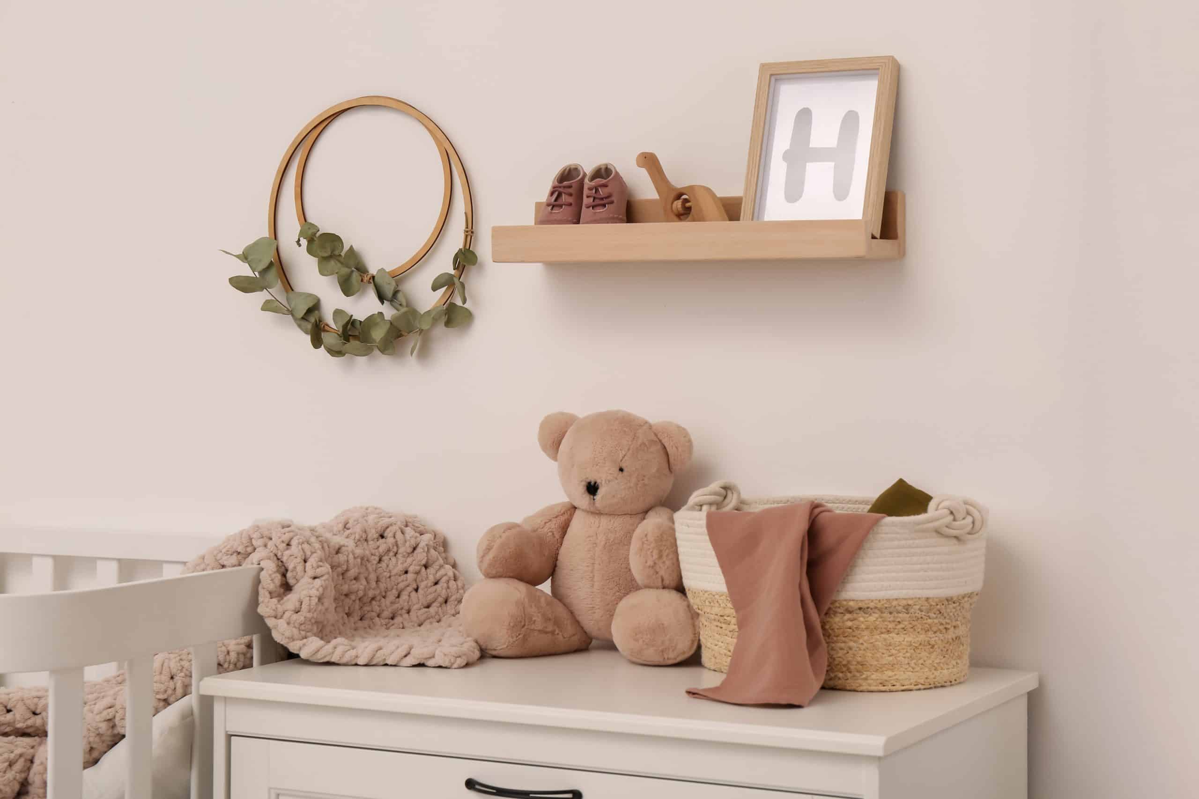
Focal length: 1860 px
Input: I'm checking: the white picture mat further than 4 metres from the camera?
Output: No
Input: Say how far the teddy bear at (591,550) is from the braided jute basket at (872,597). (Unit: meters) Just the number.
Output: 0.39
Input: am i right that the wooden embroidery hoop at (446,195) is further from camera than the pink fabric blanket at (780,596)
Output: Yes
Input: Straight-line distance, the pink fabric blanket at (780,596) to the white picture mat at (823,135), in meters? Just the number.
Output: 0.58
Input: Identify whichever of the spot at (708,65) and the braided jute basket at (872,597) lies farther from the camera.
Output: spot at (708,65)
